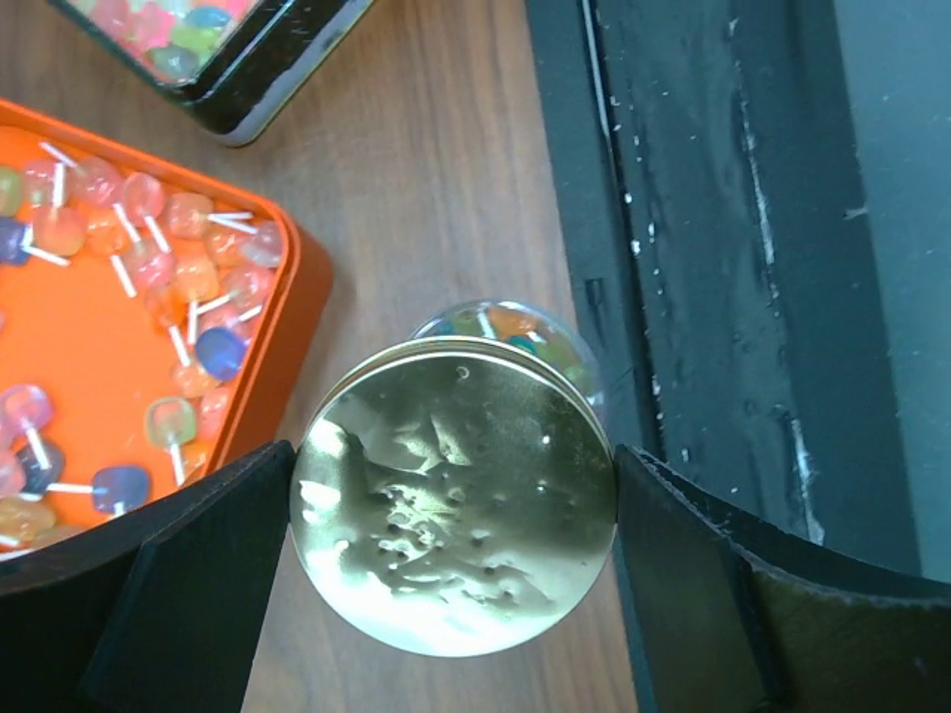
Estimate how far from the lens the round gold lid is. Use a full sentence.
The round gold lid appears at a camera distance of 13.8 centimetres.

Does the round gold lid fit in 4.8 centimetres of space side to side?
Nope

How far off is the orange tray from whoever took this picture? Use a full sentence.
From the viewpoint of this photo, the orange tray is 26.6 centimetres away.

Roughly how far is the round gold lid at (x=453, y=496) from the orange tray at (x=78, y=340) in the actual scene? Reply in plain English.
Straight-line distance, the round gold lid at (x=453, y=496) to the orange tray at (x=78, y=340): 22.6 centimetres.

